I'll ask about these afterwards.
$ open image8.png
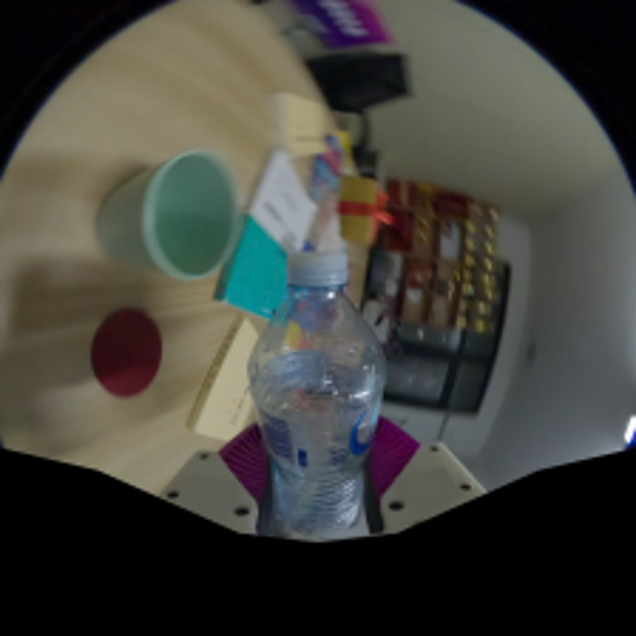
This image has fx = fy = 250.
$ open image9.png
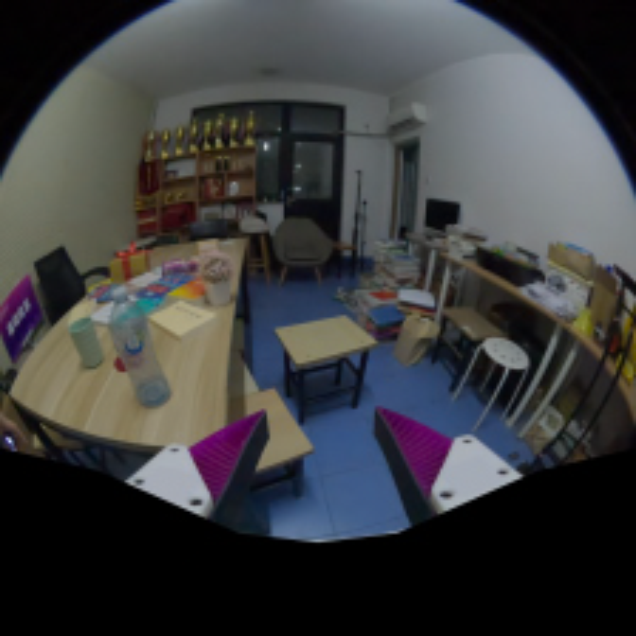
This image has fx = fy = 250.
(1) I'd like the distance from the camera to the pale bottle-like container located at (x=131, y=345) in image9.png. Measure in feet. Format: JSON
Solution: {"estimate_ft": 1.0}
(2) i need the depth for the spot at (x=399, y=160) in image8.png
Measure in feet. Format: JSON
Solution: {"estimate_ft": 7.7}
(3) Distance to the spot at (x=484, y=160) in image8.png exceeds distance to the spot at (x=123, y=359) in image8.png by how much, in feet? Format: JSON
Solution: {"estimate_ft": 4.9}
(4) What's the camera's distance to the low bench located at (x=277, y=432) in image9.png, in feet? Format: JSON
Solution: {"estimate_ft": 2.3}
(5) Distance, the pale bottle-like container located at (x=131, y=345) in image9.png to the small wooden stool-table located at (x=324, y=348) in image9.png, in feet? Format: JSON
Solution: {"estimate_ft": 2.9}
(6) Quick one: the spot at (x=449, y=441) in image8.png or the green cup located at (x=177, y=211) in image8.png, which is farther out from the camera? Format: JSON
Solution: {"estimate": "spot at (x=449, y=441) in image8.png"}
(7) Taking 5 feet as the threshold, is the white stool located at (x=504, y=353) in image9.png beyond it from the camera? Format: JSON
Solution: {"estimate": false}
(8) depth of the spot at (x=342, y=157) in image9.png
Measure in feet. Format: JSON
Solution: {"estimate_ft": 10.7}
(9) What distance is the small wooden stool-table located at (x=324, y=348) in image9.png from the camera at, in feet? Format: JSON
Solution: {"estimate_ft": 3.6}
